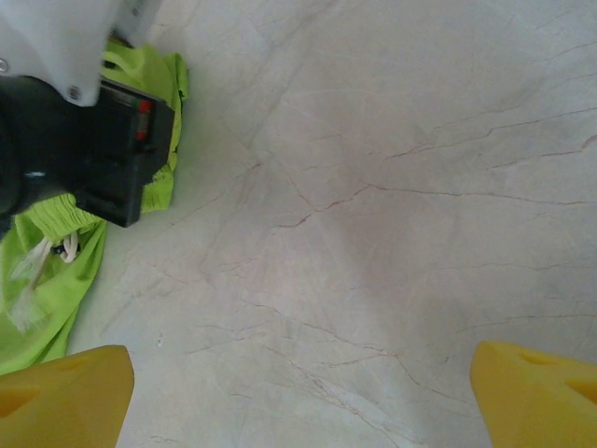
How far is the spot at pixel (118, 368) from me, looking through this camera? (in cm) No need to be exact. The spot at pixel (118, 368) appears at a camera distance of 9 cm.
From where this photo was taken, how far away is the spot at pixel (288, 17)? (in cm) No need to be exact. The range from the camera to the spot at pixel (288, 17) is 24 cm.
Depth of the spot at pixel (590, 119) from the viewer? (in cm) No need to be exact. The spot at pixel (590, 119) lies at roughly 14 cm from the camera.
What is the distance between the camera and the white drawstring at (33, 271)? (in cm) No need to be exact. The white drawstring at (33, 271) has a depth from the camera of 38 cm.
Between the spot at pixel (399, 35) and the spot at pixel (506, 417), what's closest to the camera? Weighing the spot at pixel (399, 35) against the spot at pixel (506, 417) for camera distance, the nearer is the spot at pixel (506, 417).
